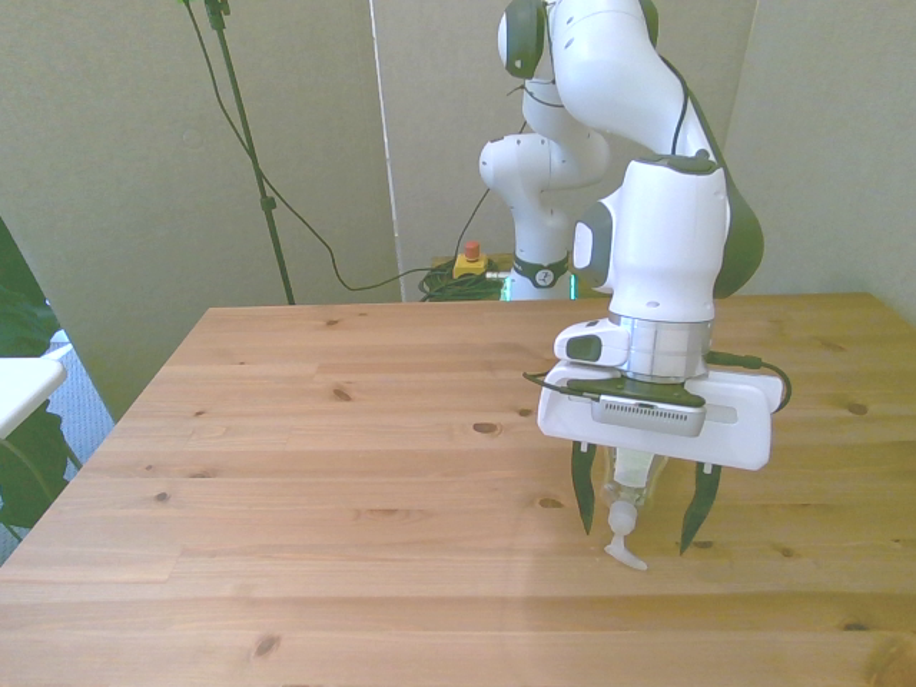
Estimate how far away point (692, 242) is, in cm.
43.1
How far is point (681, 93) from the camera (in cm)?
59.7
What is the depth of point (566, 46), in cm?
61.3
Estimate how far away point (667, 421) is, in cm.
48.8
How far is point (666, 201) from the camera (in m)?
0.430
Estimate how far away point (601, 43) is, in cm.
59.1
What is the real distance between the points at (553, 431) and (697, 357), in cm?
14.7
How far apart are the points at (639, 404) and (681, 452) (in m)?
0.055
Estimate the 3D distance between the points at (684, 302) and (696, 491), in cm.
17.4
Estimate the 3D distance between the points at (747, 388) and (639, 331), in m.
0.100
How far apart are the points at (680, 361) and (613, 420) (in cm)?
8.5
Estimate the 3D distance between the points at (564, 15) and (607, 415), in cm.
45.2
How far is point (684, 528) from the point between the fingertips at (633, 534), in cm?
5.1
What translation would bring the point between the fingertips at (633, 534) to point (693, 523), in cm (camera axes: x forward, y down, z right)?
-3.6, -2.2, 4.3
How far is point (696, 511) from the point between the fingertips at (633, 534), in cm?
6.8
